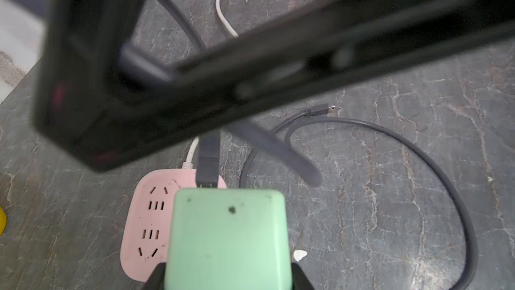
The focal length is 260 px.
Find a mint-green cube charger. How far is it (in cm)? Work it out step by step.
Pixel: (228, 284)
Edges: (165, 270), (290, 270)
Apparent size = 290 − 165 = 125 px
True size ≈ 3.6 cm
Distance = focal length × true size / apparent size = 260 × 3.6 / 125 = 7.5 cm
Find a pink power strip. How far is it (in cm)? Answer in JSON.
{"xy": [144, 244], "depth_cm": 23.0}
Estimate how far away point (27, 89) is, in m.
0.40
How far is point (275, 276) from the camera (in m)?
0.07
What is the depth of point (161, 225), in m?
0.24
